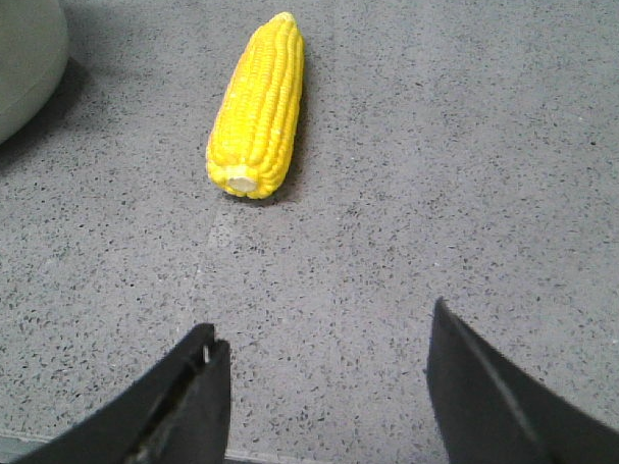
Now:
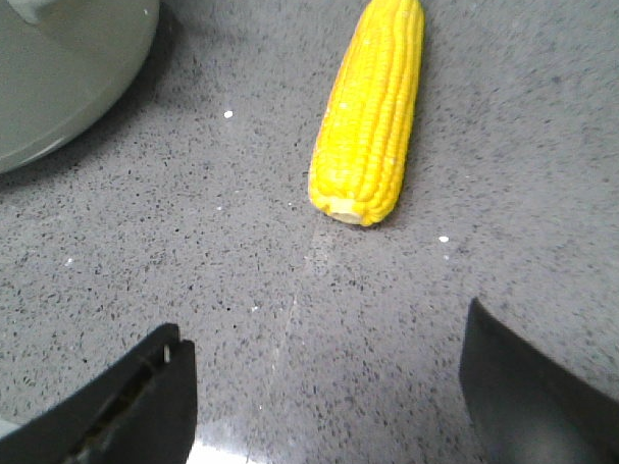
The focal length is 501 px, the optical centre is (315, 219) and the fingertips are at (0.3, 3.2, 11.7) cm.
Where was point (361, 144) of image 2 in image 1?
[250, 118]
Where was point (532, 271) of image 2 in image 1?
[412, 220]
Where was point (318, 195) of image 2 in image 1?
[215, 168]
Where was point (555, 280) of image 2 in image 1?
[432, 225]
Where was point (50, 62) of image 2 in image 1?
out of view
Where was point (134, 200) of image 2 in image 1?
[38, 206]
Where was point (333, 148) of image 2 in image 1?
[225, 124]
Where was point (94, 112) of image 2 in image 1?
[0, 133]
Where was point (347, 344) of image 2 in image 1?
[250, 298]
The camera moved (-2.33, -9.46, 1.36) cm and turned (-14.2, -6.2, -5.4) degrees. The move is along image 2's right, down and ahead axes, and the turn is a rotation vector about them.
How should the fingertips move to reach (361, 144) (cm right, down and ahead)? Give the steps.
Same point in image 1: (250, 118)
Lens distortion: small
With the camera's turn undone = (250, 118) rotated by (14.2, 6.2, 5.4) degrees = (318, -23)
Shift in y = -23 - 144 = -167 px
Pixels from centre = -23 - 219 = -242 px
Depth = (focal length * move down - pixels from centre * move ahead) / shift = (501 * (-9.46) - (-242) * 1.36) / (-167) = (-4739.46 - (-329.12)) / (-167) = -4410.34 / (-167) = 26.4 cm
Right of the camera = (x - centre x) * depth / focal length = (361 - 315) * 26.4 / 501 = 2.4 cm
Down from the camera = (y - centre y) * depth / focal length = (144 - 219) * 26.4 / 501 = -4.0 cm
From the fingertips = (right, down, depth) - fingertips = (2.4, -4.0, 26.4) - (0.3, 3.2, 11.7) = (2.1, -7.2, 14.7) cm
Between the fingers? no
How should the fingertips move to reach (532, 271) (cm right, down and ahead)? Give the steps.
Same point in image 1: (412, 220)
Lens distortion: small
With the camera's turn undone = (412, 220) rotated by (14.2, 6.2, 5.4) degrees = (479, 104)
Shift in y = 104 - 271 = -167 px
Pixels from centre = 104 - 219 = -115 px
Depth = (focal length * move down - pixels from centre * move ahead) / shift = (501 * (-9.46) - (-115) * 1.36) / (-167) = (-4739.46 - (-156.4)) / (-167) = -4583.06 / (-167) = 27.4 cm
Right of the camera = (x - centre x) * depth / focal length = (532 - 315) * 27.4 / 501 = 11.9 cm
Down from the camera = (y - centre y) * depth / focal length = (271 - 219) * 27.4 / 501 = 2.8 cm
From the fingertips = (right, down, depth) - fingertips = (11.9, 2.8, 27.4) - (0.3, 3.2, 11.7) = (11.6, -0.4, 15.7) cm
Between the fingers? no
